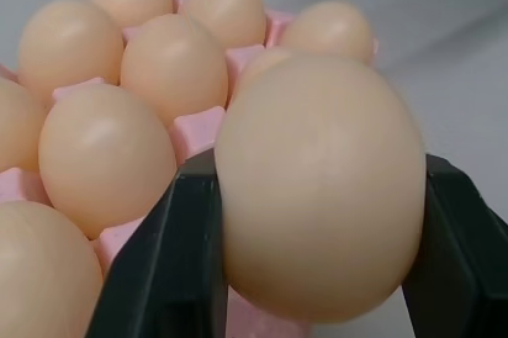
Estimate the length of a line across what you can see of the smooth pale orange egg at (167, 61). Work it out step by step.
True size ≈ 3.7 cm
Opposite edges: (136, 34), (217, 105)
Apparent size = sqrt((217 - 136)^2 + (105 - 34)^2) = 108 px
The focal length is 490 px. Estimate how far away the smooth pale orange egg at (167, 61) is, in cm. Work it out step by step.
Depth = focal length * true size / apparent size = 490 * 3.7 / 108 = 16.8 cm
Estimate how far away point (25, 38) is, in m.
0.17
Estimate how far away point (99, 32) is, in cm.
17.7
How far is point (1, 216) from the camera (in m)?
0.11
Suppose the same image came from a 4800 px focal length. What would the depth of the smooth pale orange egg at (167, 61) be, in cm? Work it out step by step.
Depth = focal length * true size / apparent size = 4800 * 3.7 / 108 = 164.4 cm
